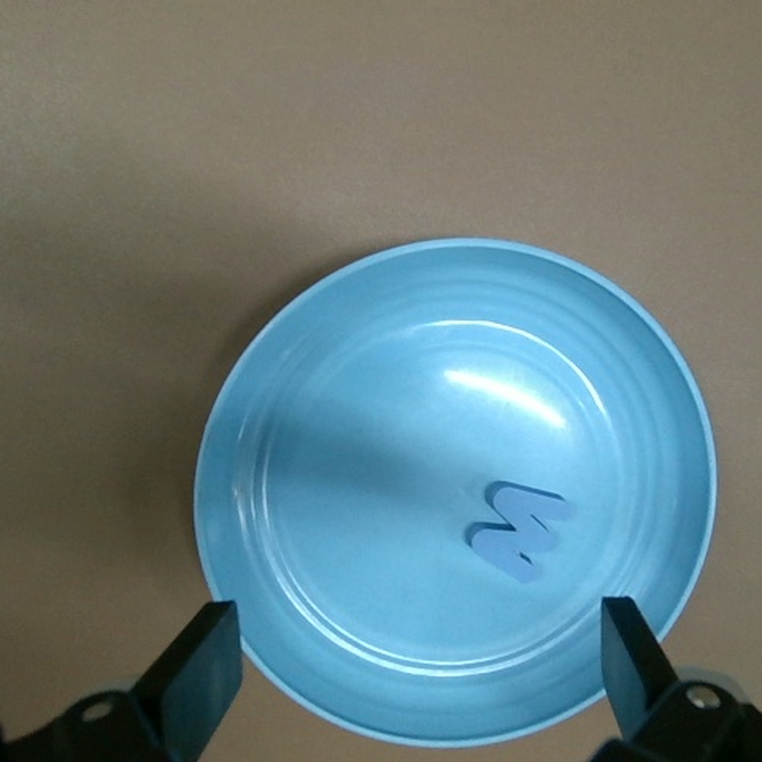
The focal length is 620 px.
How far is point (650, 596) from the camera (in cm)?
24.8
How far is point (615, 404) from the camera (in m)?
0.249
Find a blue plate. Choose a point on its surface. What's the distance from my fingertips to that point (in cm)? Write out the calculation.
Where the fingertips would meet: pixel (422, 607), depth ~ 16.4 cm
Blue plate: pixel (316, 413), depth ~ 23.5 cm
Ahead = object depth - fingertip depth = 23.5 - 16.4 = 7.1 cm
Right of the fingertips ~ -4.5 cm
Down from the fingertips ~ -4.8 cm
Straight-line distance = sqrt(ahead**2 + right**2 + down**2) = sqrt(7.1**2 + (-4.5)**2 + (-4.8)**2) = 9.7 cm
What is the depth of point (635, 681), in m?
0.118
